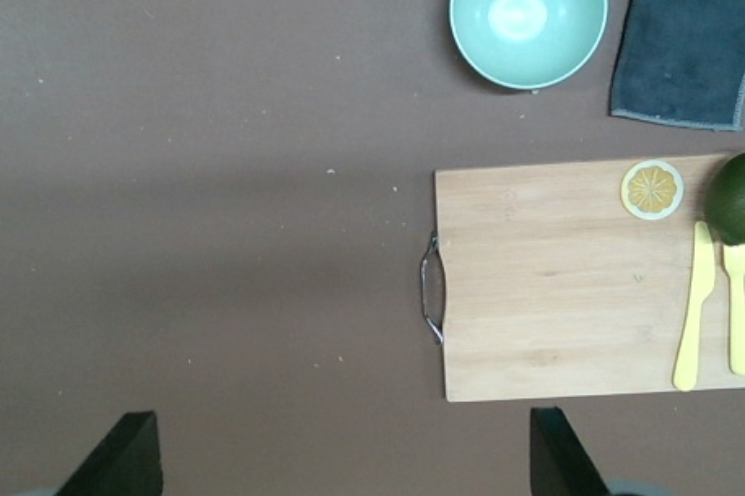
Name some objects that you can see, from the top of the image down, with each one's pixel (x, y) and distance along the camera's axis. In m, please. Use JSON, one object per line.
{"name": "lemon slice", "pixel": [653, 189], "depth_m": 0.596}
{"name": "yellow knife", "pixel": [703, 269], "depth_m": 0.607}

